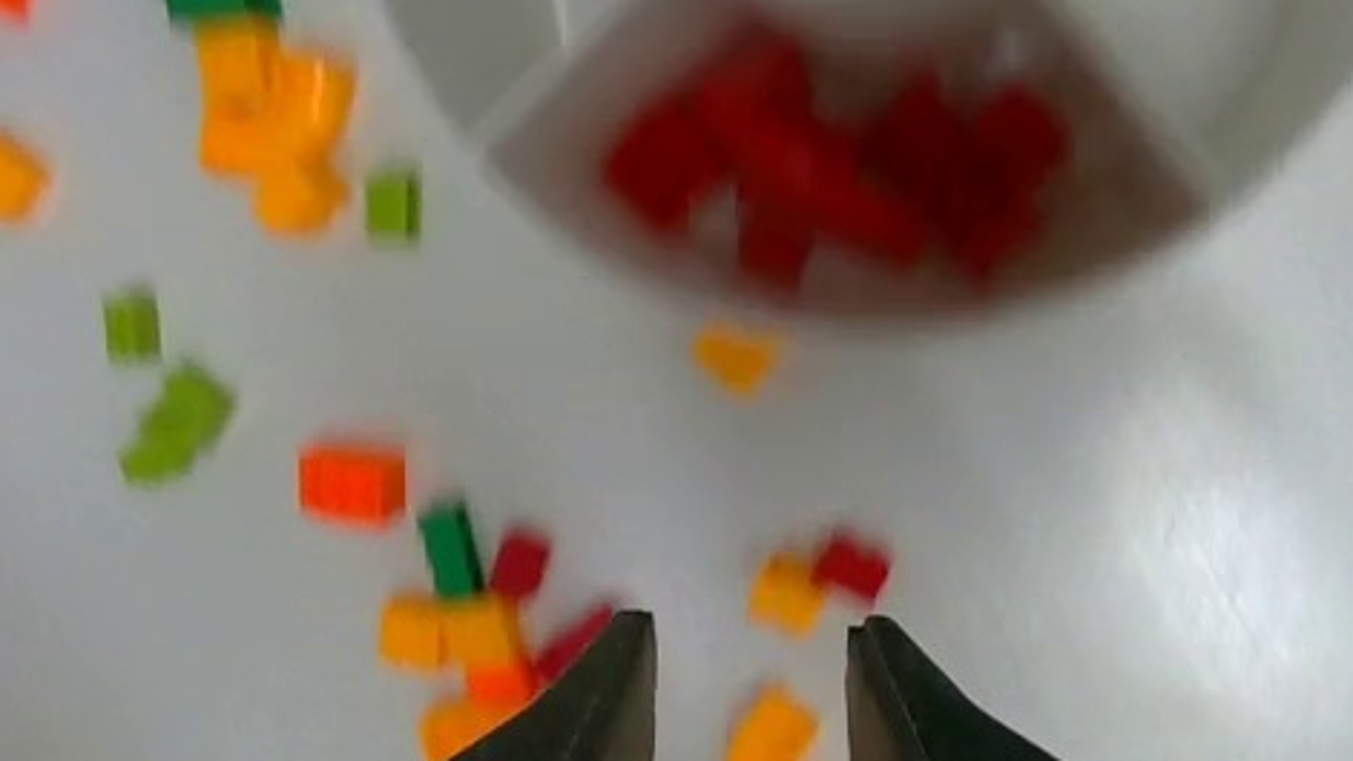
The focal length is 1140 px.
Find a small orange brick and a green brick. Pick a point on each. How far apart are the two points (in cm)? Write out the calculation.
Small orange brick: at (351, 481), depth: about 26.8 cm
Green brick: at (446, 529), depth: about 27.2 cm
Offset across the image: about 2.4 cm
Depth offset = 27.2 - 26.8 = 0.4 cm
Total distance = sqrt(offset across the image^2 + depth offset^2) = sqrt(2.4^2 + 0.4^2) = 2.4 cm
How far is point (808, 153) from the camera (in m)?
0.186
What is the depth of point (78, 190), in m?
0.280
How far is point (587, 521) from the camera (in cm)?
27.1
